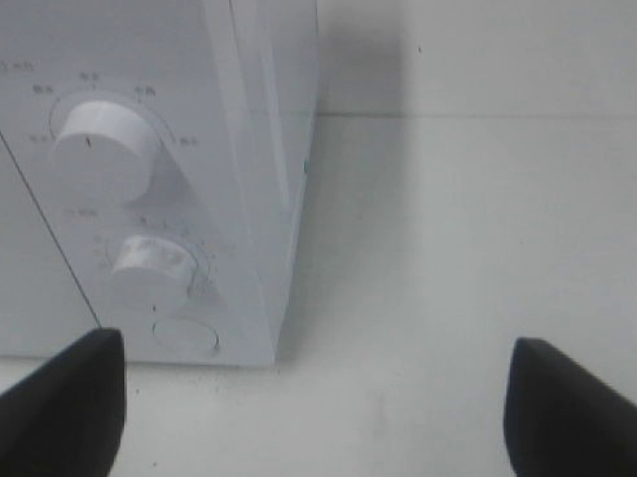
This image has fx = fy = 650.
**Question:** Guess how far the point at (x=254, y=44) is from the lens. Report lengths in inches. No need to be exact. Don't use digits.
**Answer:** Eleven inches.

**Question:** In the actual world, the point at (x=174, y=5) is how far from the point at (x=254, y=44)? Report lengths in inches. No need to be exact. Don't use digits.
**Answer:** Three inches.

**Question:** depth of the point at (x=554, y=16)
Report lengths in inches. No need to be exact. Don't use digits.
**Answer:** Twenty-four inches.

